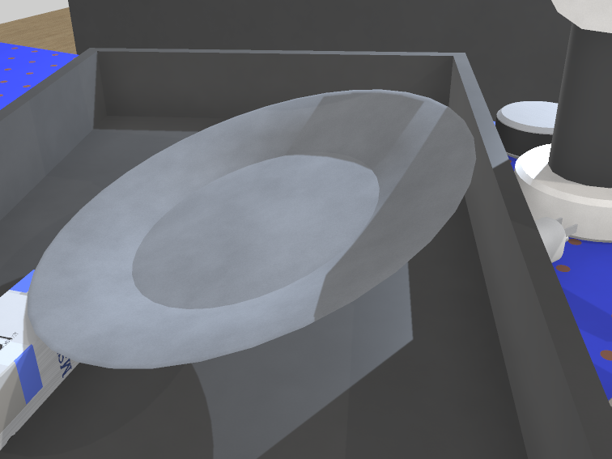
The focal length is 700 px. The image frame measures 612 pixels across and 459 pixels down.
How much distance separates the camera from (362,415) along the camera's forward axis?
0.364 metres

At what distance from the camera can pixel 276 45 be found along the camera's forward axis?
119.3 cm

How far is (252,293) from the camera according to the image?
1.160 feet

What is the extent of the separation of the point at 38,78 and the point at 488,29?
629 mm

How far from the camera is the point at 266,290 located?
0.352 m

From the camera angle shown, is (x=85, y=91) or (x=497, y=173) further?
(x=85, y=91)

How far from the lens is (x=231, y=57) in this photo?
0.731 m

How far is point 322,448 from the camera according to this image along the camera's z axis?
1.131 feet

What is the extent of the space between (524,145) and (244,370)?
0.383 metres

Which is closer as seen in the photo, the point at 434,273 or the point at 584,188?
the point at 434,273

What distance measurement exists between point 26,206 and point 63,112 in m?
0.125

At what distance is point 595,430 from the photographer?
0.840 ft

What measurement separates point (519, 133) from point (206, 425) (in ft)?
1.403

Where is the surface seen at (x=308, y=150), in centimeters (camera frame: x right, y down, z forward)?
(0.2, -5.3, 46.9)

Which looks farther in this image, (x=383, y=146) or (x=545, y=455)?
(x=383, y=146)

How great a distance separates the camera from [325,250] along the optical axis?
364 millimetres

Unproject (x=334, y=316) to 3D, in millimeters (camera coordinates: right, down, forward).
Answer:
(18, 55, 441)
